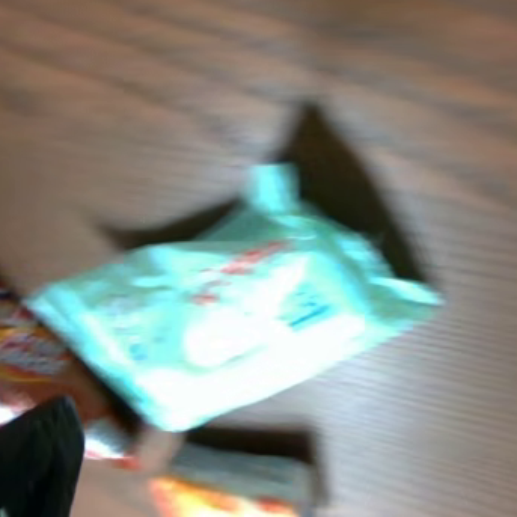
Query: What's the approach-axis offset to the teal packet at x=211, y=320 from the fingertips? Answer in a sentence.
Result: The fingertips would draw level with the teal packet at x=211, y=320 after a forward move of 2.7 in.
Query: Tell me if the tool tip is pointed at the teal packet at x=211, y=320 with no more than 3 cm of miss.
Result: no
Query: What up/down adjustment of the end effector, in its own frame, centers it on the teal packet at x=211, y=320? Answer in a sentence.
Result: The gripper's vertical error to the teal packet at x=211, y=320, expressed in its own frame, is 0.9 in down.
